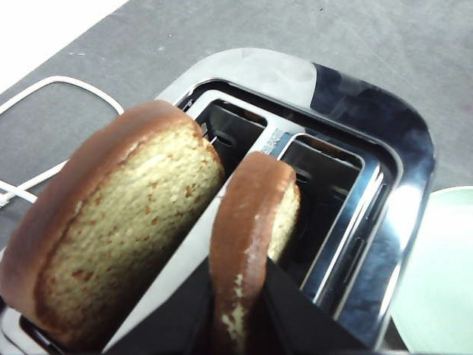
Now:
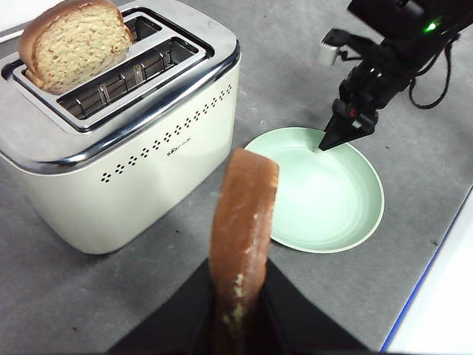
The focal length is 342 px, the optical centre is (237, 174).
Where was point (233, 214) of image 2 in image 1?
moved
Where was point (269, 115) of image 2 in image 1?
hidden
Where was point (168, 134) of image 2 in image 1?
out of view
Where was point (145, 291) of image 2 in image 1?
out of view
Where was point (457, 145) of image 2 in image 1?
out of view
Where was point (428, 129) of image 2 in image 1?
out of view
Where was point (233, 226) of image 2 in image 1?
moved
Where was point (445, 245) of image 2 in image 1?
out of view
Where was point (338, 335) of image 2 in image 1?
on the gripper
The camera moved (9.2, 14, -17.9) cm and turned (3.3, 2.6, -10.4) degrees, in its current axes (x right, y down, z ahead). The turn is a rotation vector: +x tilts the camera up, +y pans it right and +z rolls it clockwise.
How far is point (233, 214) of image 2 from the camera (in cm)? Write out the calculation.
Match in image 1: it moved, so can't triangulate
Estimated depth ≈ 8.9 cm
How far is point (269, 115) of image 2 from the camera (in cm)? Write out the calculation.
Match in image 1: hidden, so can't triangulate
Estimated depth ≈ 57.2 cm
